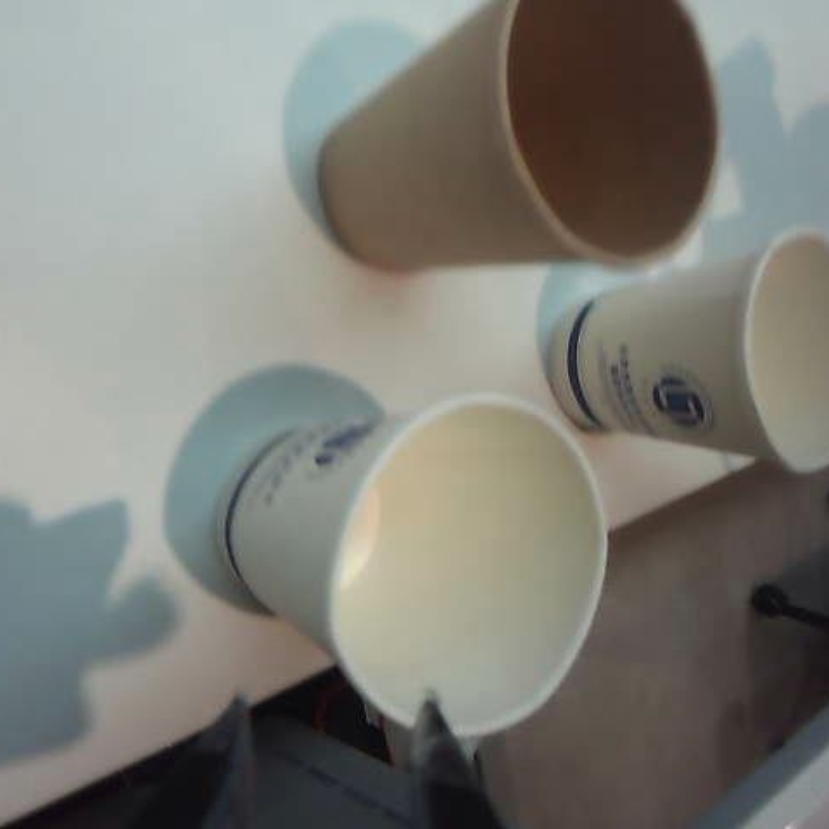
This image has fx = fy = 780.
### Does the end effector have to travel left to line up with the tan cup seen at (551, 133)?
no

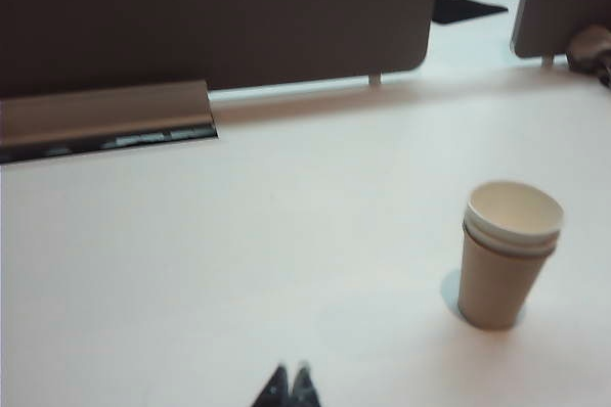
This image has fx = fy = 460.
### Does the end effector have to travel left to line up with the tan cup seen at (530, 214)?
no

